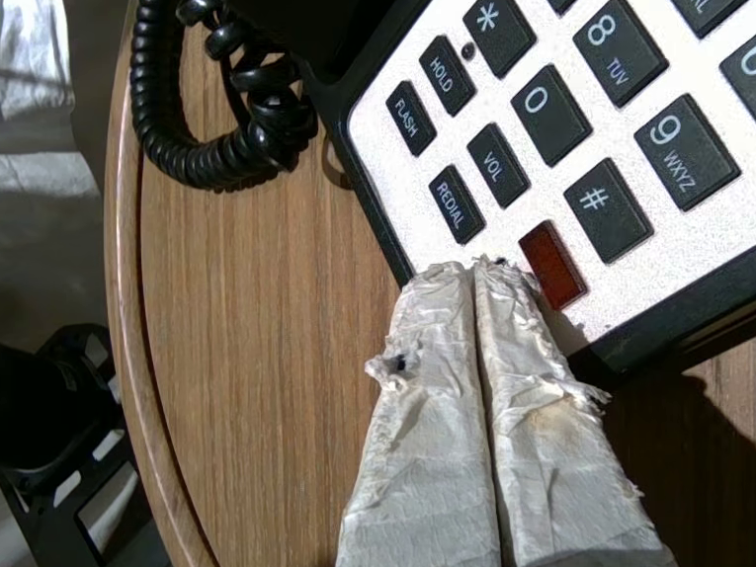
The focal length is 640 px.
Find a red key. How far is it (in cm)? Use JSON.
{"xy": [553, 264], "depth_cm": 11.7}
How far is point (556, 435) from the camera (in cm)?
8.7
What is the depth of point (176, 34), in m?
0.247
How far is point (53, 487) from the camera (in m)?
0.465
